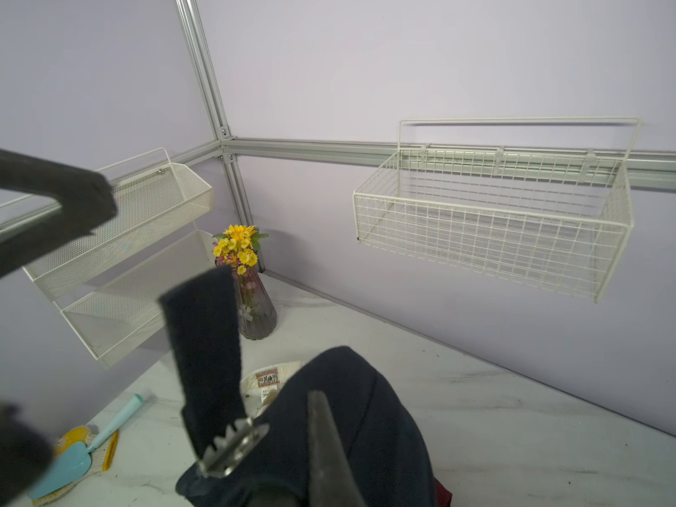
What's the spacing between the jaw tips and the metal buckle at column 235, row 443 (m)?
about 0.027 meters
